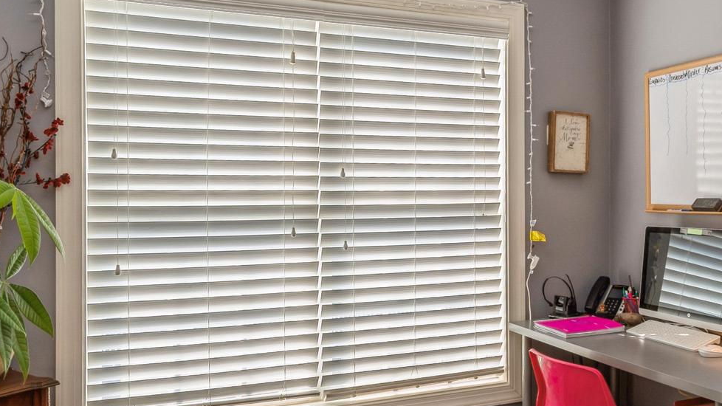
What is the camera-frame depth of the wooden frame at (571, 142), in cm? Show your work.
Edge pixels: (568, 111), (568, 173)
Physical size parallel to the image plane ≈ 29.2 cm
Apparent size = 173 - 111 = 62 px
Focal length ≈ 670 px
Distance = focal length × physical size / apparent size = 670 × 29.2 / 62 = 315.5 cm
